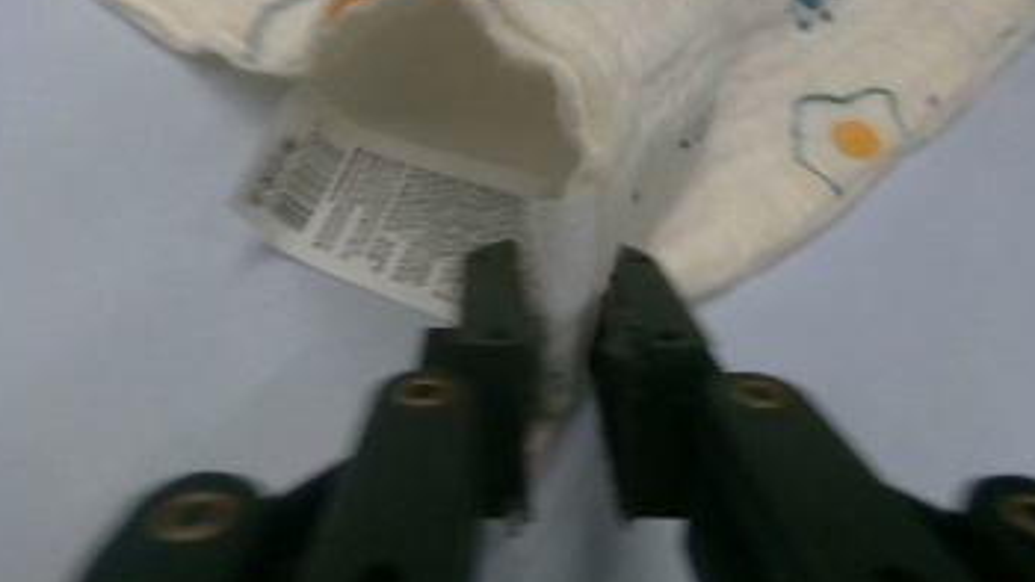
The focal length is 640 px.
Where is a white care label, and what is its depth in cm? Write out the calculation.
Position in the image: (374, 205)
Endpoints: (258, 156), (478, 244)
Span in the image = √((478 - 258)² + (244 - 156)²) = 237 px
Real span ≈ 3.9 cm
Distance = focal length × real span / span in the image = 640 × 3.9 / 237 = 10.5 cm
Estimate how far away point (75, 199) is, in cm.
11.5
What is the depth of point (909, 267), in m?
0.134
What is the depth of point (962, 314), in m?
0.131
